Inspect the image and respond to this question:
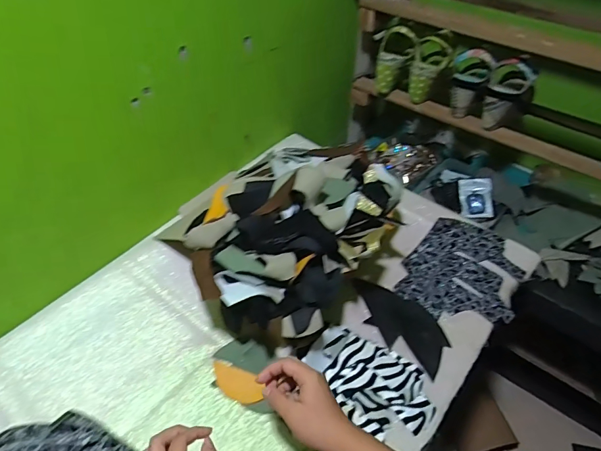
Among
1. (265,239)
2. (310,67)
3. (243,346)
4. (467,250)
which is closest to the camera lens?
(265,239)

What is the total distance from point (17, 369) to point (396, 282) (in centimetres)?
62.5

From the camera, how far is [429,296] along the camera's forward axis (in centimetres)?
70.6

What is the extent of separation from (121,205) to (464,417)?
1164 mm

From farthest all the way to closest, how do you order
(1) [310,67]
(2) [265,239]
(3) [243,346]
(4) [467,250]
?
(1) [310,67]
(4) [467,250]
(3) [243,346]
(2) [265,239]

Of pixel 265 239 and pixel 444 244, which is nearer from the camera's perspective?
pixel 265 239

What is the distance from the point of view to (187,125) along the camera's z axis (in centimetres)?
77.0

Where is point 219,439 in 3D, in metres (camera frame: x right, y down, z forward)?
(-0.111, 0.291, 0.548)

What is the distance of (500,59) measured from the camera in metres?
0.784

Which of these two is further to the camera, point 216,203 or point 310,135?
point 310,135

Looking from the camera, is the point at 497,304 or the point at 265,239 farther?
the point at 497,304

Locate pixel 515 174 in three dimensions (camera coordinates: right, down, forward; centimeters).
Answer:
(59.0, -14.0, 110.2)

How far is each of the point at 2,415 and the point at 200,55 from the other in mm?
647

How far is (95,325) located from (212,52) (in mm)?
530

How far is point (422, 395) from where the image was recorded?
0.593 meters

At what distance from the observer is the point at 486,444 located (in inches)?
47.46

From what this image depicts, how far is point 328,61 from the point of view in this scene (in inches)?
37.60

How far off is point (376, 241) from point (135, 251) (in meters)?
0.454

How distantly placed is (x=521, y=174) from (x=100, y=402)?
110.1cm

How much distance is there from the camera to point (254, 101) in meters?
0.879

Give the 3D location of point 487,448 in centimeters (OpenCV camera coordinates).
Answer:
(55.6, 66.4, 119.7)

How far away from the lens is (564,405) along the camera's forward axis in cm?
130.0

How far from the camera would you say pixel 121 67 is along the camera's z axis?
0.650 m
